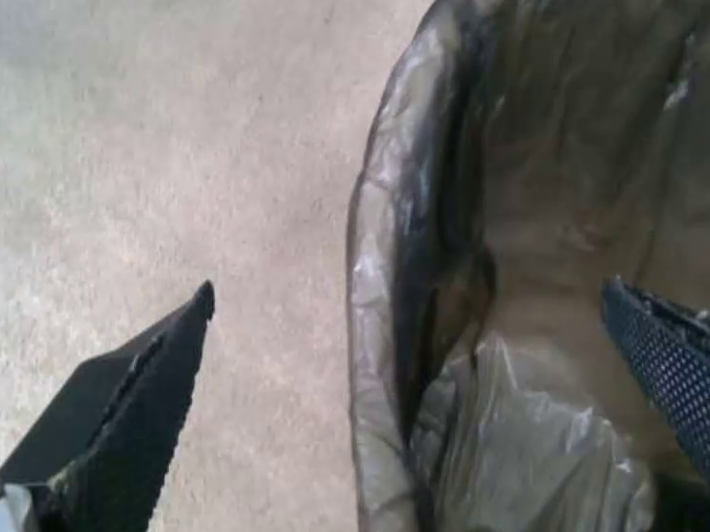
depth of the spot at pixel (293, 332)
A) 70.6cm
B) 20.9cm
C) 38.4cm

C

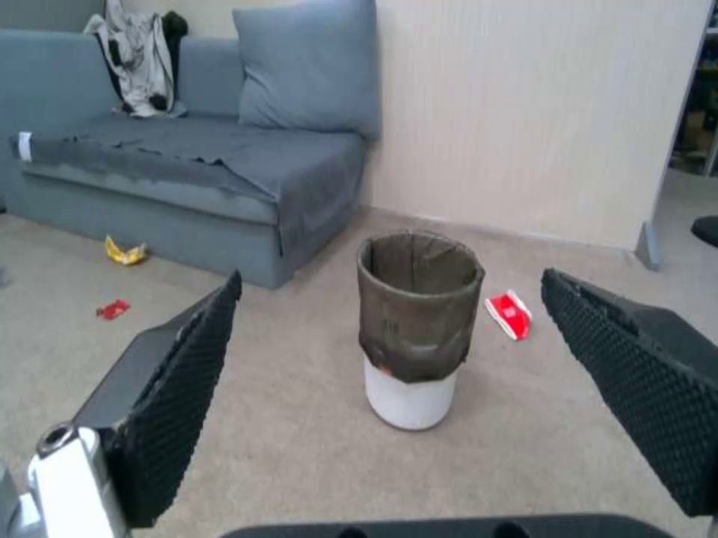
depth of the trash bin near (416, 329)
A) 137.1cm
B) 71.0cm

B

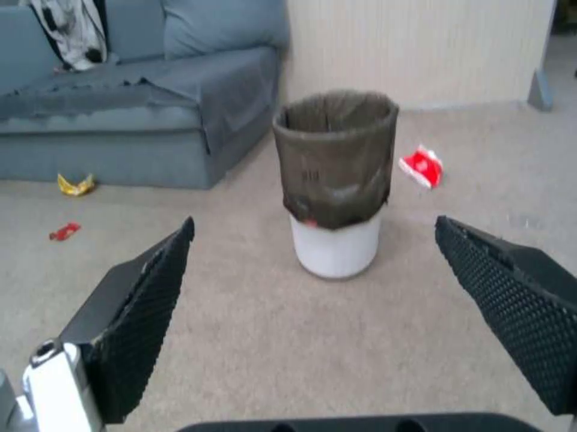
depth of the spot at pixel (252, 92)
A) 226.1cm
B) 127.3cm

B

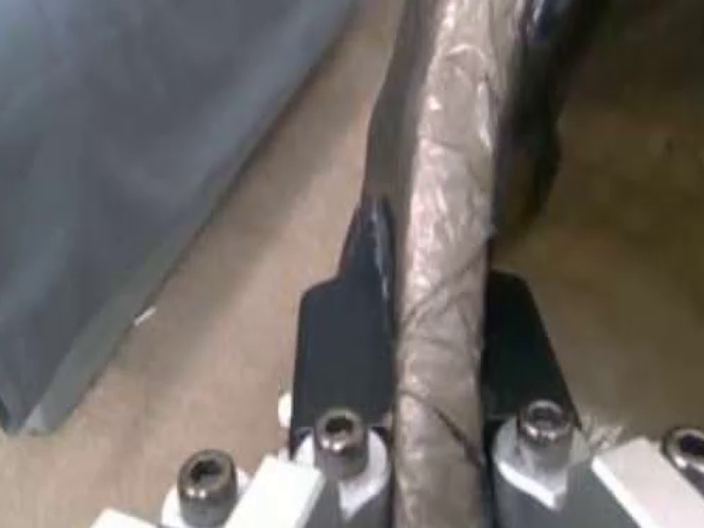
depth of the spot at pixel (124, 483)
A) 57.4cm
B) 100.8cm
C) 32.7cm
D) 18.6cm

A

